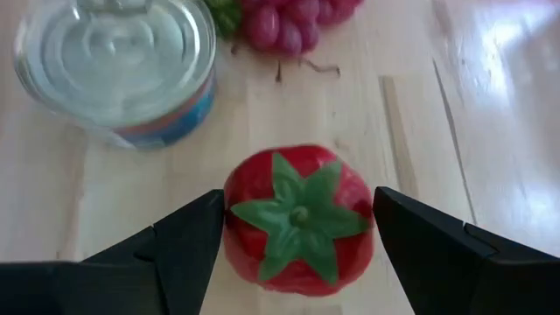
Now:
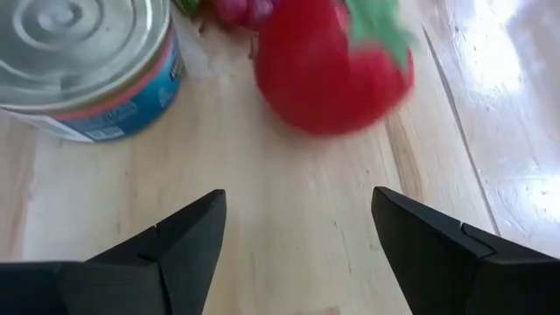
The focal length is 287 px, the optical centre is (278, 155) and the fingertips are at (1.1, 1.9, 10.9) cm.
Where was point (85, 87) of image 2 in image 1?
[141, 110]
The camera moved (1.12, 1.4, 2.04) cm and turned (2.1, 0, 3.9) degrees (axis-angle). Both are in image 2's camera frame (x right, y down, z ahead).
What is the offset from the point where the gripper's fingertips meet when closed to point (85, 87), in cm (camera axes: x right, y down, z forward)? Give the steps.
Match in image 1: (141, 110)
Lens distortion: small
Without the rotation = (141, 110) rotated by (-2.1, 0, -3.9) degrees = (139, 130)
Parallax in x = 139 - 85 = 54 px
Pixels from centre = 139 - 278 = -139 px
Depth = (focal length * move right - pixels from centre * move ahead) / parallax = (287 * 1.12 - (-139) * 2.04) / 54 = (321.44 - (-283.56)) / 54 = 605 / 54 = 11.2 cm
Right of the camera = (x - centre x) * depth / focal length = (85 - 278) * 11.2 / 287 = -7.5 cm
Down from the camera = (y - centre y) * depth / focal length = (87 - 155) * 11.2 / 287 = -2.7 cm
Offset = (right, down, depth) - fingertips = (-7.5, -2.7, 11.2) - (1.1, 1.9, 10.9) = (-8.6, -4.6, 0.3) cm
Between the fingers? no
